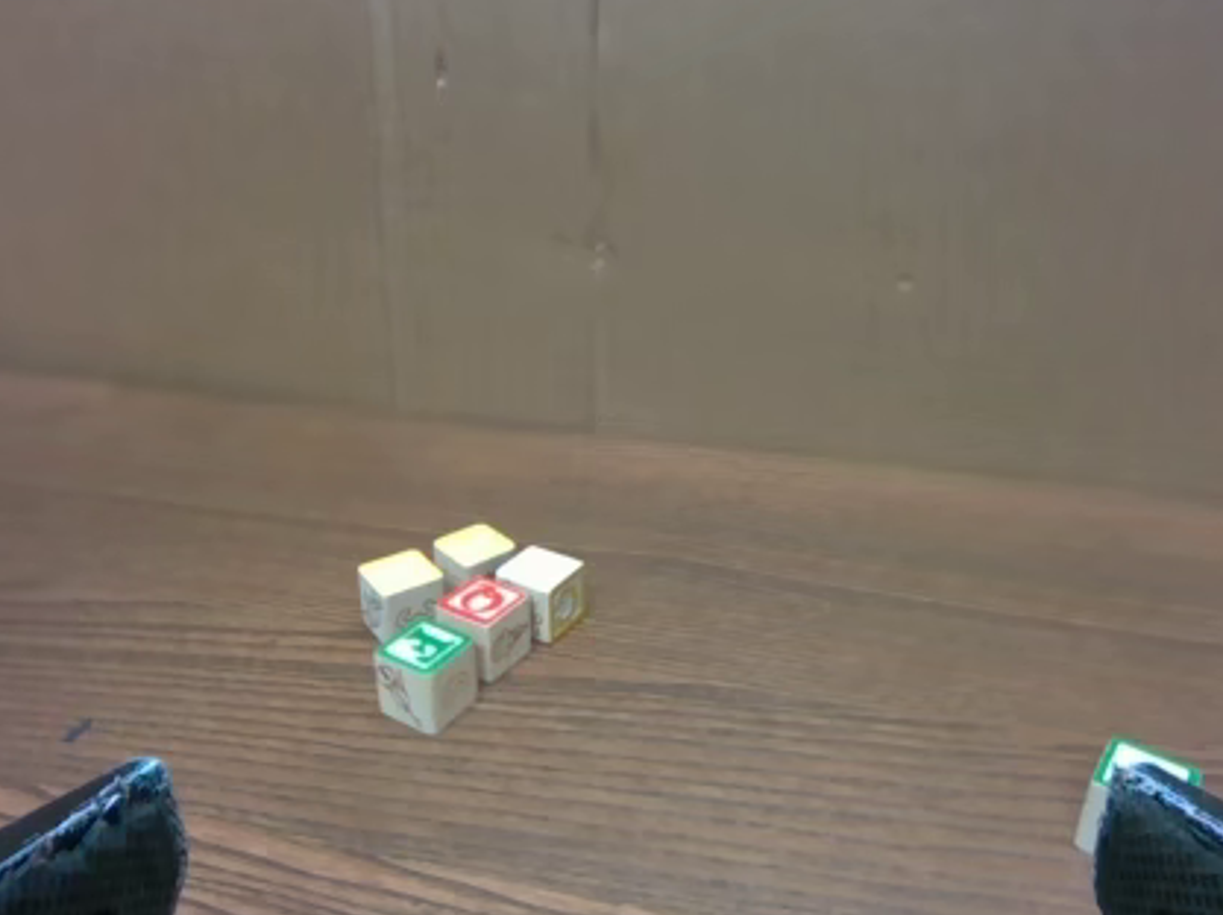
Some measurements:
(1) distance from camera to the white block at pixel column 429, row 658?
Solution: 15 inches
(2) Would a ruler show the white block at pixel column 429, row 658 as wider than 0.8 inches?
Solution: Yep
